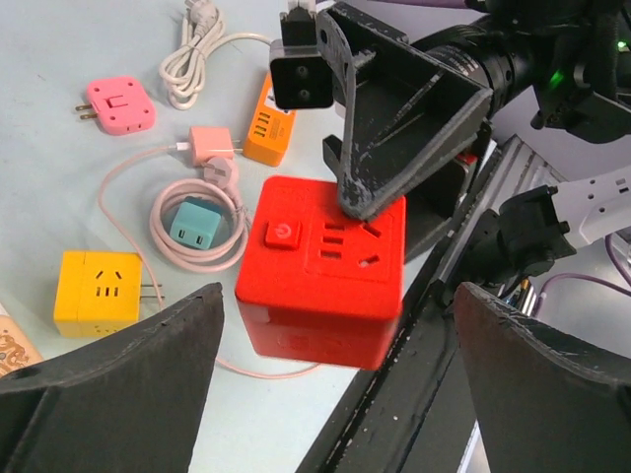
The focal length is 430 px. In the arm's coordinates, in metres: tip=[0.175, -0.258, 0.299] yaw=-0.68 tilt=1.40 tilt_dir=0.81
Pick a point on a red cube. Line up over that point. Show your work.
Red cube: pixel (319, 280)
Going straight down, the gripper lands at: (337, 291)
Gap right in the picture: about -0.006 m
Gap up in the picture: about 0.003 m
Picture right, in the arm's axes = (cos(yaw), sin(yaw)) = (cos(-0.68), sin(-0.68)) = (0.778, -0.629)
Picture up, in the arm's axes = (-sin(yaw), cos(yaw)) = (0.629, 0.778)
Move = gap right * picture right + gap up * picture up = -0.006 * (0.778, -0.629) + 0.003 * (0.629, 0.778) = (-0.003, 0.006) m
Goal = tip + move = (0.175, -0.258) + (-0.003, 0.006) = (0.172, -0.252) m
Length of the move = sqrt((-0.003)^2 + 0.006^2) = 0.007 m
Lined up before moving (within 0.02 m)? 0.007 < 0.02, so yes
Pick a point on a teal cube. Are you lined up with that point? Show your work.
Teal cube: pixel (195, 226)
Going straight down, the gripper lands at: (337, 291)
Gap right in the picture: about -0.046 m
Gap up in the picture: about 0.157 m
Picture right, in the arm's axes = (cos(yaw), sin(yaw)) = (cos(-0.68), sin(-0.68)) = (0.778, -0.629)
Picture up, in the arm's axes = (-sin(yaw), cos(yaw)) = (0.629, 0.778)
Move = gap right * picture right + gap up * picture up = -0.046 * (0.778, -0.629) + 0.157 * (0.629, 0.778) = (0.063, 0.151) m
Goal = tip + move = (0.175, -0.258) + (0.063, 0.151) = (0.238, -0.107) m
Length of the move = sqrt(0.063^2 + 0.151^2) = 0.164 m
Lined up (within 0.02 m)? 0.164 >= 0.02, so no
